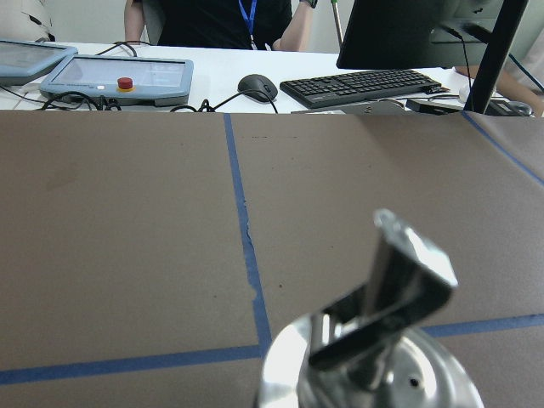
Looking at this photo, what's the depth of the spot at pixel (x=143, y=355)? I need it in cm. The range from the camera to the spot at pixel (x=143, y=355) is 27.0 centimetres.
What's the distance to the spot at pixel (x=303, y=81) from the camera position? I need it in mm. The depth of the spot at pixel (x=303, y=81) is 984 millimetres.
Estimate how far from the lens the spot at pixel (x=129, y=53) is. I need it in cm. The camera is separated from the spot at pixel (x=129, y=53) by 104.0 centimetres.
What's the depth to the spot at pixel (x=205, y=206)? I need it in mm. From the lens, the spot at pixel (x=205, y=206) is about 408 millimetres away.
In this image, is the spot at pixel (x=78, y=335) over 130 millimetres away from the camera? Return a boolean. True
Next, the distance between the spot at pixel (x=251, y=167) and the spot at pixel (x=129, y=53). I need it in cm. Measured in 3D, the distance from the spot at pixel (x=251, y=167) to the spot at pixel (x=129, y=53) is 75.4 centimetres.
